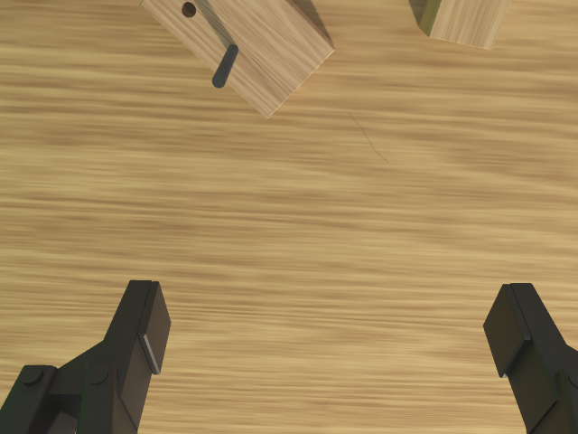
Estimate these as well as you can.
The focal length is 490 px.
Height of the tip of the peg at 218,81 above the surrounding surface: 0.051 m
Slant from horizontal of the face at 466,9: 0°
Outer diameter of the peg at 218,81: 0.005 m
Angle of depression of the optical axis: 58°
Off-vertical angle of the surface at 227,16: 90°
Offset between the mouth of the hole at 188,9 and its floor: 0.010 m
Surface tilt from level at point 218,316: 0°
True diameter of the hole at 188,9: 0.007 m
